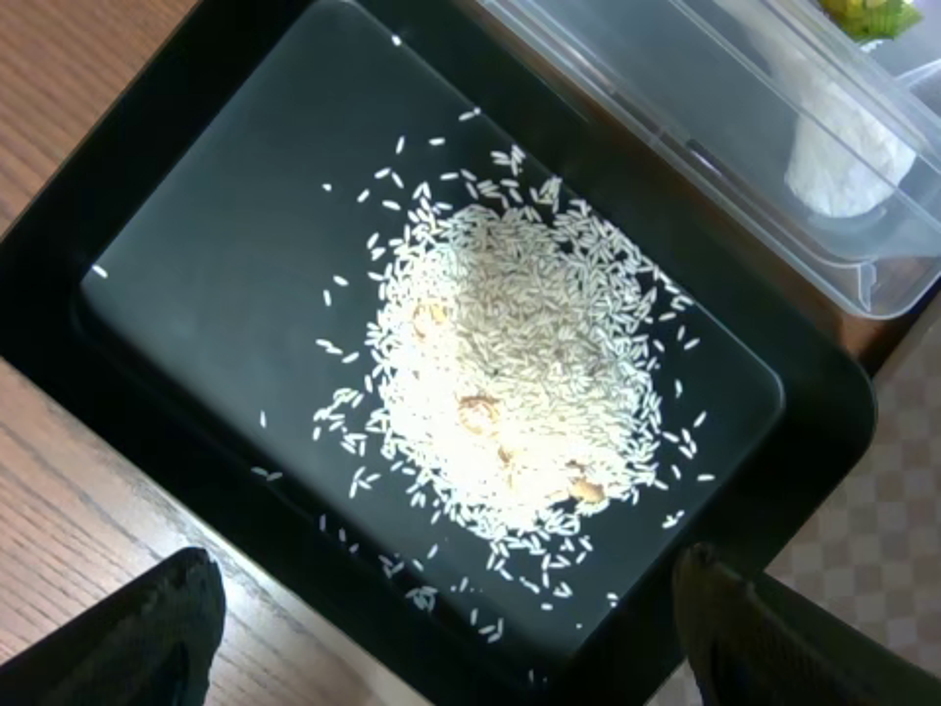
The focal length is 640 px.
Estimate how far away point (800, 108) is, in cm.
18.6
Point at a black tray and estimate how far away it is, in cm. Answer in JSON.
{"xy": [167, 346], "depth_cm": 24.8}
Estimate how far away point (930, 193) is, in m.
0.179
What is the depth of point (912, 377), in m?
0.258
